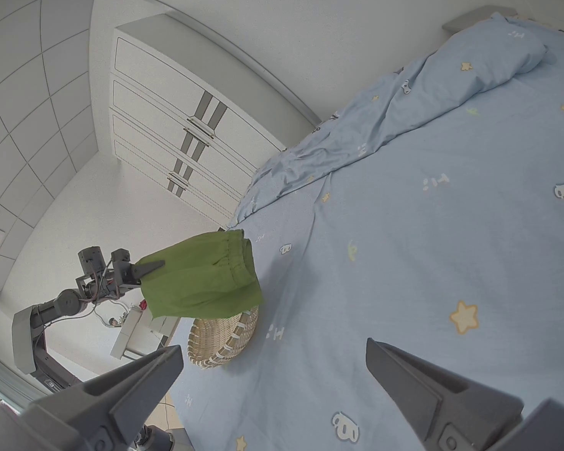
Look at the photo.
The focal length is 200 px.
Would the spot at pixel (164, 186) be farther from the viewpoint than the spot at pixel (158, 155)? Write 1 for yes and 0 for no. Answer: 1
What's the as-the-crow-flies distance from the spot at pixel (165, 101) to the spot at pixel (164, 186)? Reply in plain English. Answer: My estimate is 1.19 metres.
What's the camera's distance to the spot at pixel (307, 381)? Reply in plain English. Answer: The spot at pixel (307, 381) sits about 0.26 metres away.
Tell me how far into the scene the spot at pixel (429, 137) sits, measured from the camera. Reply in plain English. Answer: About 0.38 metres.
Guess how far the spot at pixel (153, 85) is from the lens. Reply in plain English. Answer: Maybe 1.11 metres.
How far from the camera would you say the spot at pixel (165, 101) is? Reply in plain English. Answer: The spot at pixel (165, 101) sits about 1.22 metres away.
